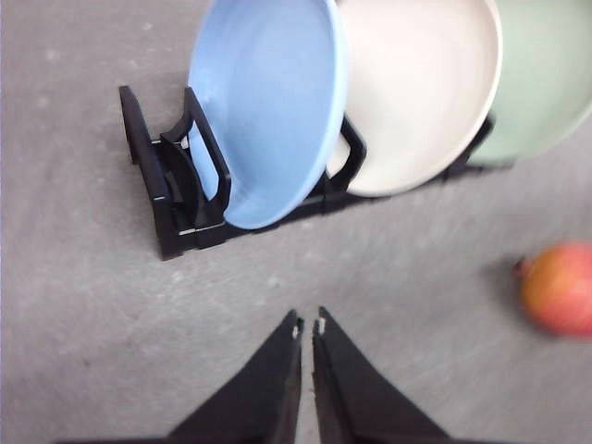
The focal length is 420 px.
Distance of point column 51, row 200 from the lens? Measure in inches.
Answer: 14.1 inches
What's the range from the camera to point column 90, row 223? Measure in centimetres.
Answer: 35.3 centimetres
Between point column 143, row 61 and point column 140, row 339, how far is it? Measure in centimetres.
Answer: 32.9 centimetres
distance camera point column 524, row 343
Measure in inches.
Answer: 14.3 inches
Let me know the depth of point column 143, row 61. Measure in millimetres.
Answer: 484 millimetres
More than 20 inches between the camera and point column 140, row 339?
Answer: nope
